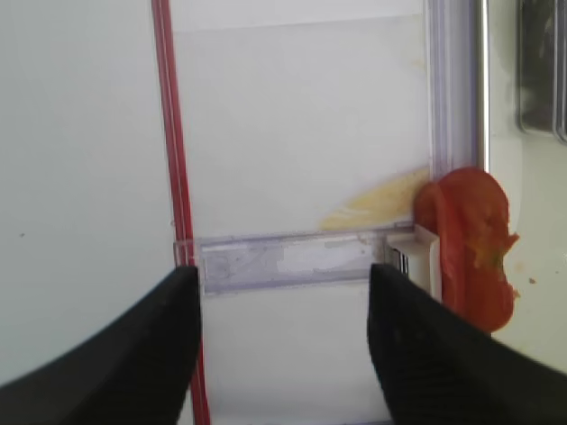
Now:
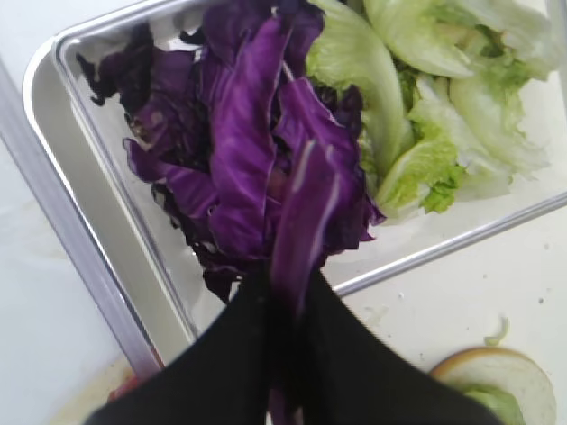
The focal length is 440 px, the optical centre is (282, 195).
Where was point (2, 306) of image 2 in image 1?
[365, 91]
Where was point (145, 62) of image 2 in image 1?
out of view
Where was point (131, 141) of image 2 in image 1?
out of view
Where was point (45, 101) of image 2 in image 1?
out of view
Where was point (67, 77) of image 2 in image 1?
out of view
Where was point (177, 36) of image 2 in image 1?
out of view
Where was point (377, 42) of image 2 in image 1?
out of view
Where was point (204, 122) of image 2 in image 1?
out of view
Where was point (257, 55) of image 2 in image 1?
out of view
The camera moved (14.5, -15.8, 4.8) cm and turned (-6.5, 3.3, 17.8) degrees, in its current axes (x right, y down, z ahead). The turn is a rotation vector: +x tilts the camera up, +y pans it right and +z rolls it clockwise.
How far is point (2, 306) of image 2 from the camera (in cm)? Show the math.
Match in image 1: (365, 91)
Lens distortion: small
Without the rotation = (365, 91) rotated by (6.5, -3.3, -17.8) degrees = (297, 21)
Parallax in x = 297 - 2 = 295 px
Pixels from centre = 297 - 282 = 15 px
Depth = (focal length * move right - pixels from centre * move ahead) / parallax = (440 * 14.5 - 15 * 4.8) / 295 = (6380 - 72) / 295 = 6308 / 295 = 21.4 cm
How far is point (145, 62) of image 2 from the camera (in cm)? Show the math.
Match in image 1: out of view, so can't triangulate
Depth ~ 17.2 cm
